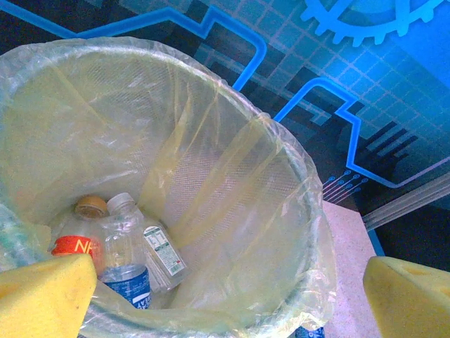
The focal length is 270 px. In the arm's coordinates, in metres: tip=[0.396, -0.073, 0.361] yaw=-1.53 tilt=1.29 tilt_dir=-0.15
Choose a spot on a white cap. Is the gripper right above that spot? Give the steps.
White cap: pixel (124, 197)
Spot straight below the gripper: (154, 315)
Error right in the picture ≈ -0.003 m
Error up in the picture ≈ 0.212 m
Picture right, in the arm's axes = (cos(yaw), sin(yaw)) = (cos(-1.53), sin(-1.53)) = (0.041, -0.999)
Picture up, in the arm's axes = (-sin(yaw), cos(yaw)) = (0.999, 0.041)
Move = error right × picture right + error up × picture up = -0.003 × (0.041, -0.999) + 0.212 × (0.999, 0.041) = (0.212, 0.012) m
Goal = tip + move = (0.396, -0.073) + (0.212, 0.012) = (0.608, -0.061) m
Distance to move = √(0.212² + 0.012²) = 0.212 m
Lined up (within 0.02 m)? 0.212 ≥ 0.02, so no
